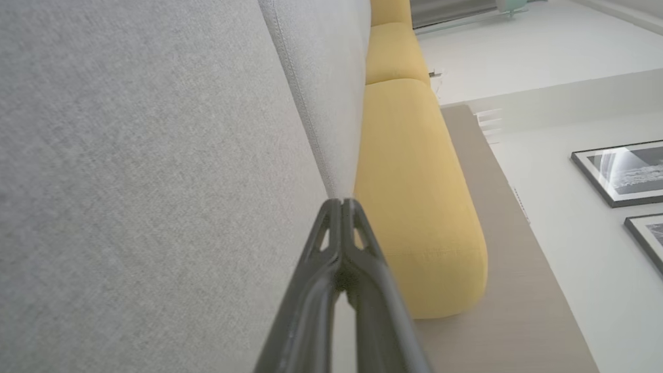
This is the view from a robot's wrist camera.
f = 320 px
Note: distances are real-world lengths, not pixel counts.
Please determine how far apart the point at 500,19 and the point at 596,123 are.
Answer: Approx. 1643 millimeters
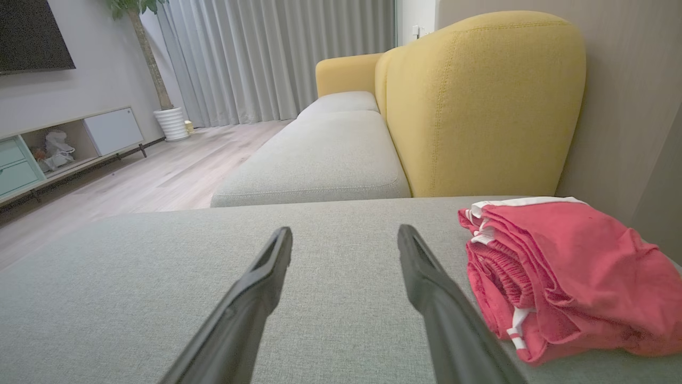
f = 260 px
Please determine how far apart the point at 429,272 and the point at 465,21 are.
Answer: Approx. 624 millimeters
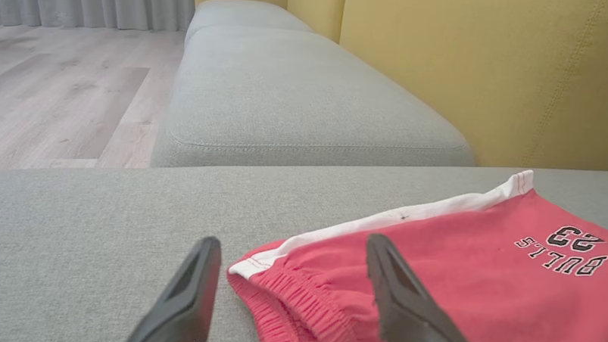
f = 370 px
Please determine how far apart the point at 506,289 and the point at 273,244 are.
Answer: Approx. 150 millimeters
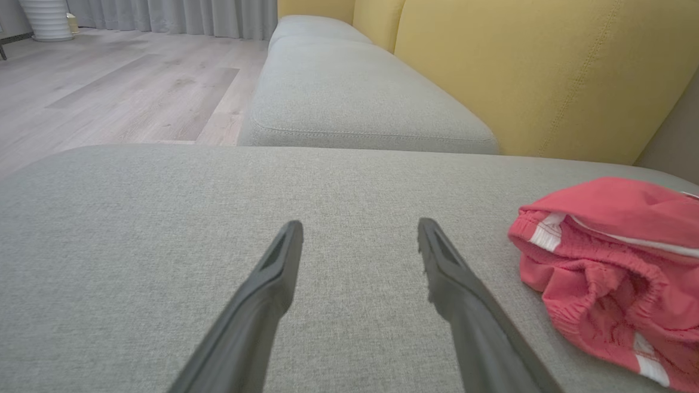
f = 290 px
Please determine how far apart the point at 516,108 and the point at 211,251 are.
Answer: Approx. 696 millimeters
